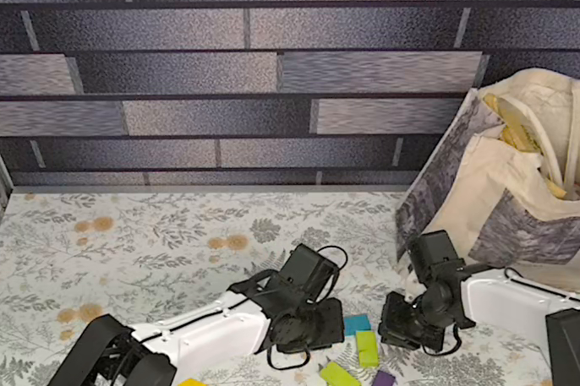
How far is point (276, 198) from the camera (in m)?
1.23
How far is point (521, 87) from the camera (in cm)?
106.3
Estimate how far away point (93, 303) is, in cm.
107.0
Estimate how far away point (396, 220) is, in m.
1.18
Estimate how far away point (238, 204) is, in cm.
121.4
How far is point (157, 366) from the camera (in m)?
0.53
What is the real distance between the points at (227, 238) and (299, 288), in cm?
42.0
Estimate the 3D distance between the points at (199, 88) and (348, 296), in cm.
45.7
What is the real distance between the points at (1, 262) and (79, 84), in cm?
35.8
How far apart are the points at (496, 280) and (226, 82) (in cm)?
60.4
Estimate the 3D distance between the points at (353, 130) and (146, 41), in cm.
41.4
